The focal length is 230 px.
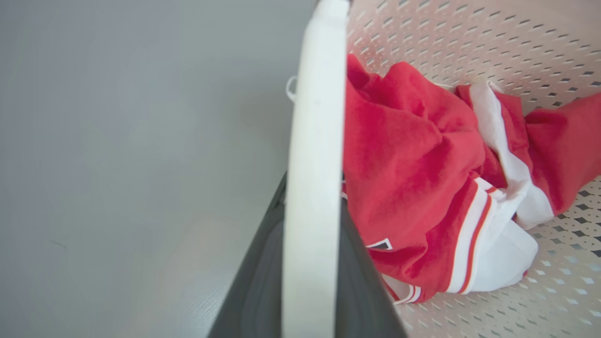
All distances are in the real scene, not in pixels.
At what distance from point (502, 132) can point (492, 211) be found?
61 mm

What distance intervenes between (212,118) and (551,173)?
27.8 centimetres

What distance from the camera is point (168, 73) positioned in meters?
0.203

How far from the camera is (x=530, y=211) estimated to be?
0.555ft

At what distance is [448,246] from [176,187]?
21.6 cm

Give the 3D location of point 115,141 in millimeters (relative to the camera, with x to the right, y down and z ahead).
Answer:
(-162, -18, 197)

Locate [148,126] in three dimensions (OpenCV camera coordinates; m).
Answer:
(-0.134, -0.031, 0.200)

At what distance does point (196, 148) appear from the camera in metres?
0.206

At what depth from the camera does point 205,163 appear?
207 millimetres

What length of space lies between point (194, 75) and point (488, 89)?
0.793 feet

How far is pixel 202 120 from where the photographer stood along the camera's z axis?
20.8cm

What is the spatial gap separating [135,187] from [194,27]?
153mm

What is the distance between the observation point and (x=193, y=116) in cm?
20.7

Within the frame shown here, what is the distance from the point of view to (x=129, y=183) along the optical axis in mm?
199

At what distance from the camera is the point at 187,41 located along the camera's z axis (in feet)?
0.671

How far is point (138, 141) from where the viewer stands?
0.199m

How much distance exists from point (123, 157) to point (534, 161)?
0.341m

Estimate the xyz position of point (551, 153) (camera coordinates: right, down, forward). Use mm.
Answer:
(189, -6, 162)
